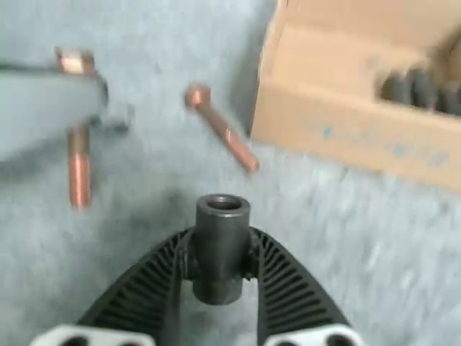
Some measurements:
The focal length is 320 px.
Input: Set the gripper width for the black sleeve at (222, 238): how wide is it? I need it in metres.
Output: ~0.021 m.
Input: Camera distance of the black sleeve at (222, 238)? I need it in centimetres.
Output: ~10.6 cm.
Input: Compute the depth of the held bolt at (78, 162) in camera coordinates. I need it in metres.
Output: ~0.157 m.
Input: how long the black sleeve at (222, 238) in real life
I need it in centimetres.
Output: ~3.9 cm.
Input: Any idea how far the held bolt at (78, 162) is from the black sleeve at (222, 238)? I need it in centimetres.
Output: ~9.3 cm.
